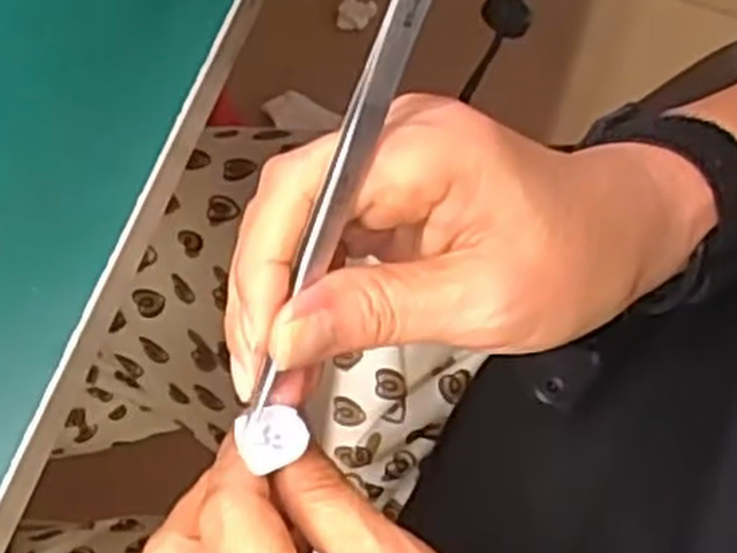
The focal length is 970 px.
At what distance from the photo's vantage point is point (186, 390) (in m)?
0.52

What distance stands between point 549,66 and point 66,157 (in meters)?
0.97

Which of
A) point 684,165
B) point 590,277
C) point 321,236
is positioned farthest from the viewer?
point 684,165

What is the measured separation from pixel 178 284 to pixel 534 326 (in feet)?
0.90

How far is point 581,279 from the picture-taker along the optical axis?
0.26 m

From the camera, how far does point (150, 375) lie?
20.61 inches

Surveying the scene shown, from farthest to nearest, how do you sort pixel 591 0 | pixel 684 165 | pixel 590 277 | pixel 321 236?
pixel 591 0 → pixel 684 165 → pixel 590 277 → pixel 321 236

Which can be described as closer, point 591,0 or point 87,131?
point 87,131

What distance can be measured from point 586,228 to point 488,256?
0.03m

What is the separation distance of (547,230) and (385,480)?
0.698 feet

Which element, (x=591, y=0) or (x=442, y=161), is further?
(x=591, y=0)

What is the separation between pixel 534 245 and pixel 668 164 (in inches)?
2.57

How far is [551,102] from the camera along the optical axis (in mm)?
1176

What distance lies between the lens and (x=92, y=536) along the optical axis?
0.47 metres

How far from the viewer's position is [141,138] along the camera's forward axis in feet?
0.84

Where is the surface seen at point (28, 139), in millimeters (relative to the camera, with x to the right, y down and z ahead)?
(-91, -37, 256)

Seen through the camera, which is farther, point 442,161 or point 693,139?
point 693,139

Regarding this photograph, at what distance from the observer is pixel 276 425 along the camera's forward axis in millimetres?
266

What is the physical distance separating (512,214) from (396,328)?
41 millimetres

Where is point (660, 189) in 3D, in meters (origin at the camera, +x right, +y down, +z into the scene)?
(0.082, -0.024, 0.287)

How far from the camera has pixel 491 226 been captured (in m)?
0.25

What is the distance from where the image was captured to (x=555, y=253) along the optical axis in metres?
0.26

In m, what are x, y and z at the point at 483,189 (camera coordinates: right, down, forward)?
(0.028, -0.021, 0.246)
